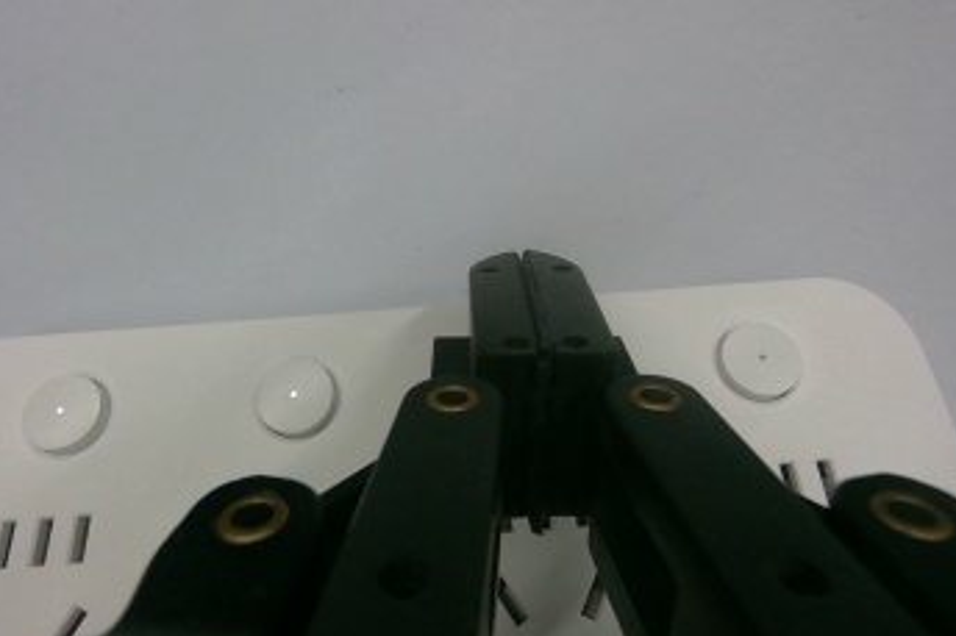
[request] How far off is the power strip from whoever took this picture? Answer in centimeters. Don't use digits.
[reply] Eleven centimetres.
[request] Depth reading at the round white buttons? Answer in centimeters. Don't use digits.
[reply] Eleven centimetres.
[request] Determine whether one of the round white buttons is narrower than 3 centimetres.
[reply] Yes.
